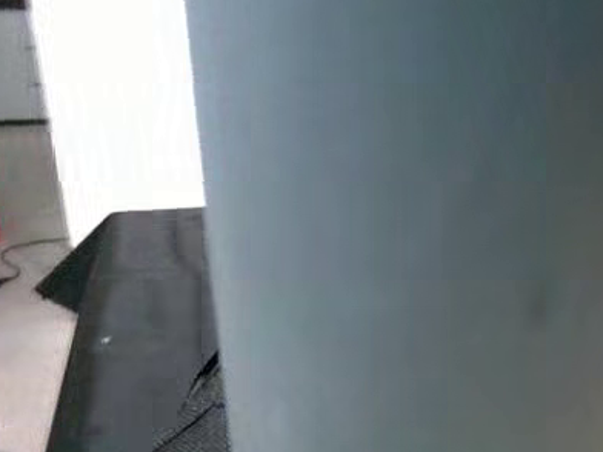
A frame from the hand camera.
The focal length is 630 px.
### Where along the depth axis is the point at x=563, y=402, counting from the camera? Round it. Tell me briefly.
About 4 cm from the camera.

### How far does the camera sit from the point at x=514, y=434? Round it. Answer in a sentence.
The point at x=514, y=434 sits about 5 cm away.

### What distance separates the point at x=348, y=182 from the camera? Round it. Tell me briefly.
Maybe 4 cm.

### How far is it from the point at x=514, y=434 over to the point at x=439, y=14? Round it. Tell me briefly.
~3 cm

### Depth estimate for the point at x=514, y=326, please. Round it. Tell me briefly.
Depth: 4 cm.

